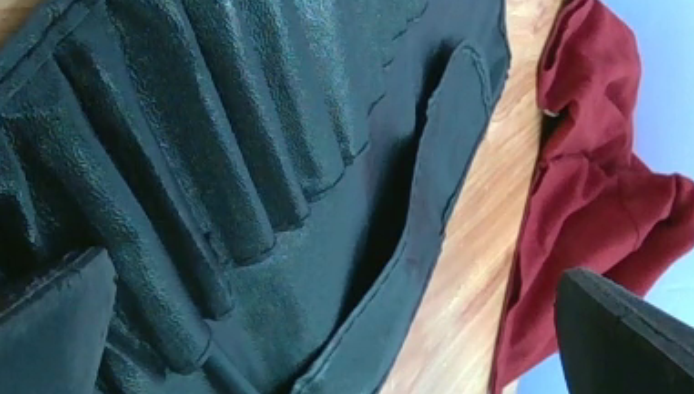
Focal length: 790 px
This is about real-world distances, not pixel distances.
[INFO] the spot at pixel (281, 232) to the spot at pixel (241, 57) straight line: 0.06 m.
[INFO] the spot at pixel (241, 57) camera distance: 0.16 m.
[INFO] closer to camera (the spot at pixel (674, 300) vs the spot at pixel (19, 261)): The spot at pixel (19, 261).
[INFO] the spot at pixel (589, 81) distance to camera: 0.55 m.
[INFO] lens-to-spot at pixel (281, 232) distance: 0.21 m.
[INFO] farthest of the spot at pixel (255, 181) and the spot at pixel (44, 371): The spot at pixel (255, 181).
